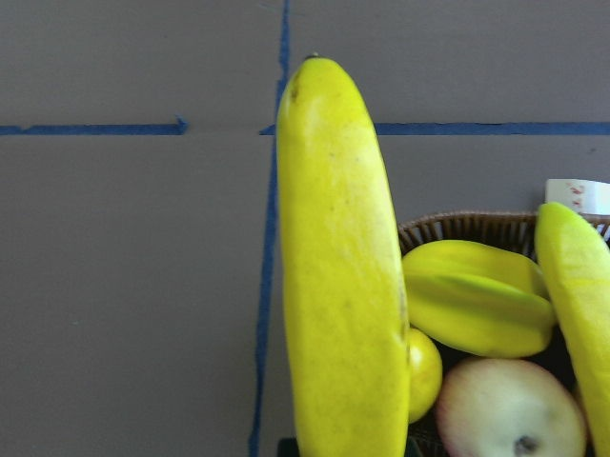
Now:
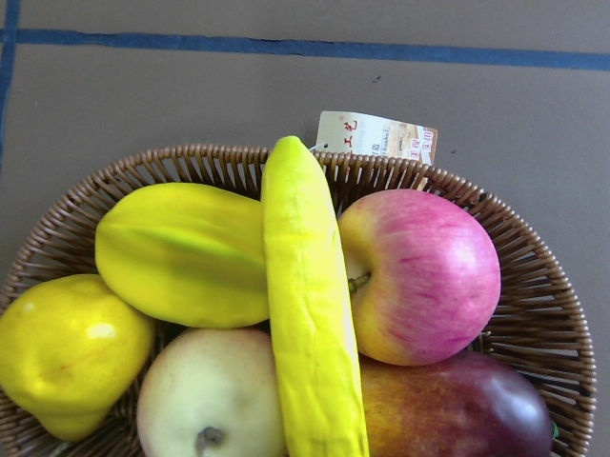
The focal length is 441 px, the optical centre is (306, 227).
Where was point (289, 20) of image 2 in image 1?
[508, 107]
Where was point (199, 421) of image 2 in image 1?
[518, 431]
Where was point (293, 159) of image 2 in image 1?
[568, 221]
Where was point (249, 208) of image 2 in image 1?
[515, 260]
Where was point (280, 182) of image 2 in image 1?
[566, 238]
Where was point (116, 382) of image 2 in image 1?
[432, 399]
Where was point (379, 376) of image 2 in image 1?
out of view
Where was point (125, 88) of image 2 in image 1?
hidden
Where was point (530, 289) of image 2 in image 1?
out of view
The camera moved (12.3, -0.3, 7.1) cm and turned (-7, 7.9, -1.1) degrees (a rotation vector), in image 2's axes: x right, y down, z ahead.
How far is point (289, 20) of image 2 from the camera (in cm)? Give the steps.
In image 1: (508, 107)
Lens distortion: small
Without the rotation = (508, 107) rotated by (7, -7.9, 1.1) degrees = (447, 58)
Disparity in x = 447 - 289 = 158 px
Pixels from centre = 447 - 306 = 141 px
Depth = (focal length · move right - pixels from centre · move ahead) / disparity = (441 · 12.3 - 141 · 7.1) / 158 = (5424.3 - 1001.1) / 158 = 4423.2 / 158 = 28.0 cm
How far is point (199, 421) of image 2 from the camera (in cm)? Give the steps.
In image 1: (518, 431)
Lens distortion: small
Without the rotation = (518, 431) rotated by (7, -7.9, 1.1) degrees = (437, 363)
Disparity in x = 437 - 199 = 238 px
Pixels from centre = 437 - 306 = 131 px
Depth = (focal length · move right - pixels from centre · move ahead) / disparity = (441 · 12.3 - 131 · 7.1) / 238 = (5424.3 - 930.1) / 238 = 4494.2 / 238 = 18.9 cm
